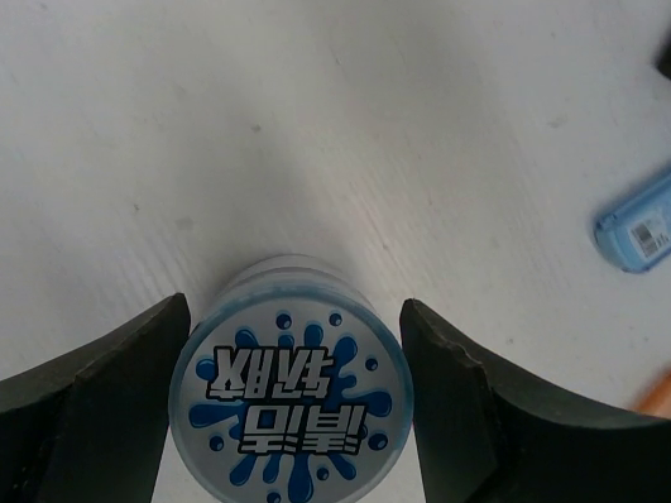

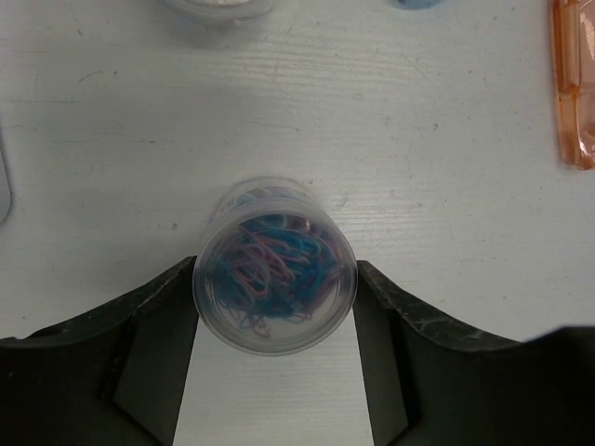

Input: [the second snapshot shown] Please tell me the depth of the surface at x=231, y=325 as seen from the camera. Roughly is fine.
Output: 13 centimetres
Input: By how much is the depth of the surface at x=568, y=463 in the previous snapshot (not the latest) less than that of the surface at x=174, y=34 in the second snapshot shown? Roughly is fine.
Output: 9 centimetres
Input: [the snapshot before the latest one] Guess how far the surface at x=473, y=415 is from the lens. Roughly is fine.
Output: 8 centimetres
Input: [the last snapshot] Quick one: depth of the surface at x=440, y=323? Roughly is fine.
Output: 8 centimetres
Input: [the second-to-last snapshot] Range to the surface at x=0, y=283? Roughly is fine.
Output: 18 centimetres
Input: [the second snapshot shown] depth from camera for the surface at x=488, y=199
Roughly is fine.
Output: 19 centimetres
